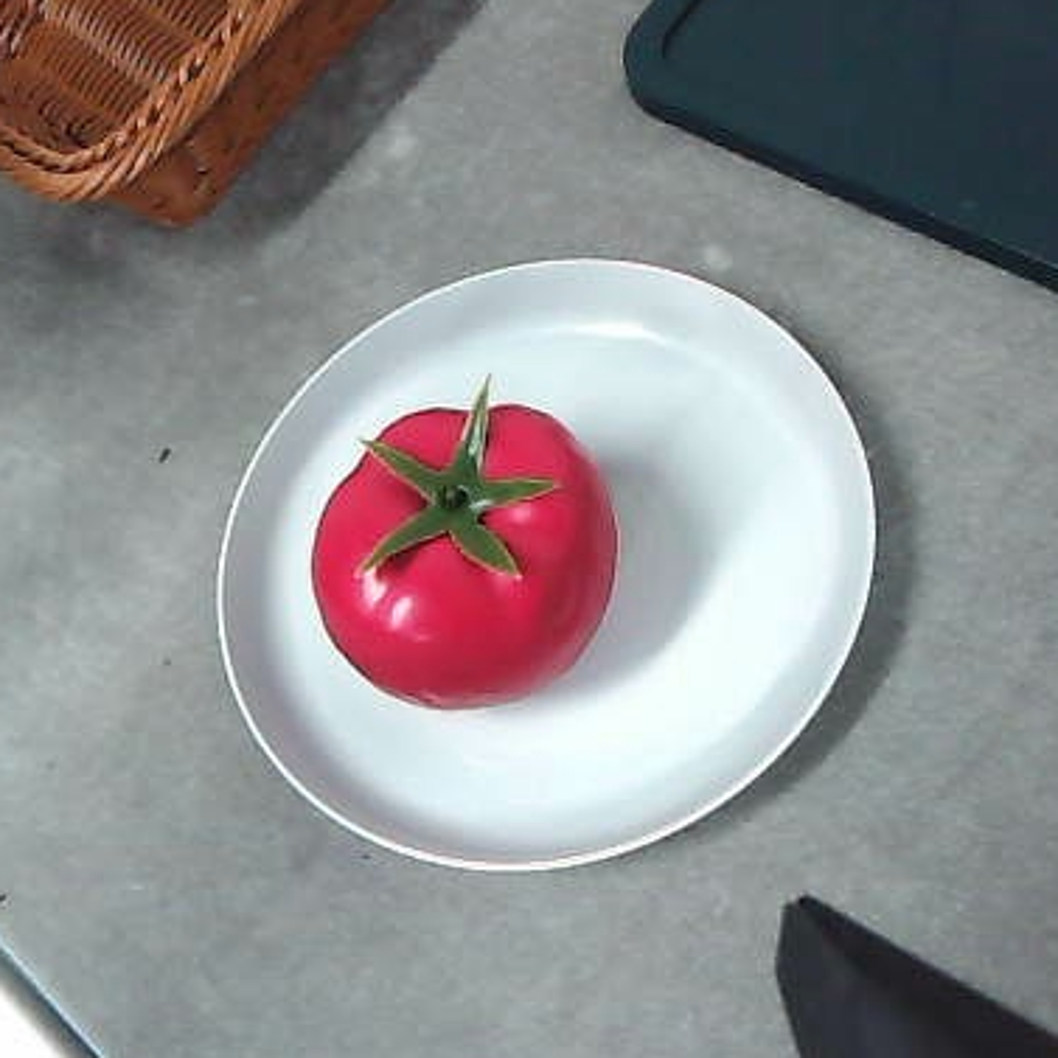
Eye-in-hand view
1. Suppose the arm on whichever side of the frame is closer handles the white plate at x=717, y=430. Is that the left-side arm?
No
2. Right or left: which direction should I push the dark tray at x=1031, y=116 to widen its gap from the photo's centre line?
Right
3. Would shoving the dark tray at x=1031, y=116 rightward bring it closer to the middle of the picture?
No
